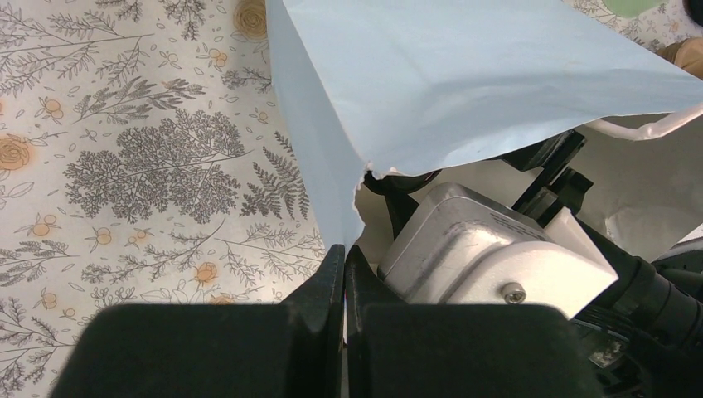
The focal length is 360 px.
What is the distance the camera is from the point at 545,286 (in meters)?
0.093

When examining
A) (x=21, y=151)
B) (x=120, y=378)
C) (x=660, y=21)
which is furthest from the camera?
(x=660, y=21)

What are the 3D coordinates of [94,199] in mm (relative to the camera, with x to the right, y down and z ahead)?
(-231, -3, 315)

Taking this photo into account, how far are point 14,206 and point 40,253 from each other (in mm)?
44

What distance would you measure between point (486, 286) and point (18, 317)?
0.393m

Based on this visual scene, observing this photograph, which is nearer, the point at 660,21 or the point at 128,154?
the point at 128,154

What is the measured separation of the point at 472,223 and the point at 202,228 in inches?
12.02

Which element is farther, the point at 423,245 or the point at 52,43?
the point at 52,43

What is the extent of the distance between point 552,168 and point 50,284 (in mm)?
395

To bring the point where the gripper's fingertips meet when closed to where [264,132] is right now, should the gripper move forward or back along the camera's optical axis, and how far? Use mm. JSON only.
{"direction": "forward", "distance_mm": 203}

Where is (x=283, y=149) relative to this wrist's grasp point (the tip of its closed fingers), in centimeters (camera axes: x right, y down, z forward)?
(-6.8, -7.2, 20.9)

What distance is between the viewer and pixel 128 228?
0.323m

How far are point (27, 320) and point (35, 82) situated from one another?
0.669 ft

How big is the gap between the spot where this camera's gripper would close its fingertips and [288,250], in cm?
22.7

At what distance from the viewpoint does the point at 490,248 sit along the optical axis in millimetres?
92

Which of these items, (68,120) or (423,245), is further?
(68,120)

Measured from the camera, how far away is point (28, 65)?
0.973 feet

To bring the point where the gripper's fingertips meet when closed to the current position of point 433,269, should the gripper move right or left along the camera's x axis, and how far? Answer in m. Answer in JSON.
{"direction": "right", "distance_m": 0.023}

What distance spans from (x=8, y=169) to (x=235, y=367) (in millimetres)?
388

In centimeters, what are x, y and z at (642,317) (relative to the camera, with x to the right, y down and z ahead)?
(11.3, 4.5, 13.8)

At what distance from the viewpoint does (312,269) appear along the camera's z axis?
37.2cm

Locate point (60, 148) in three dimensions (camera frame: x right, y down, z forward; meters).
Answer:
(-0.254, -0.047, 0.306)

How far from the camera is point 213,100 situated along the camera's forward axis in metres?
0.338

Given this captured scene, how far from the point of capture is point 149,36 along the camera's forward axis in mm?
320

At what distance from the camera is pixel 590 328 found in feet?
0.468

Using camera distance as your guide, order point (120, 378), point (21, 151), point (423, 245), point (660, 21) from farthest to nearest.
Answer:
point (660, 21), point (21, 151), point (423, 245), point (120, 378)

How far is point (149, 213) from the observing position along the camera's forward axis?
0.327 metres
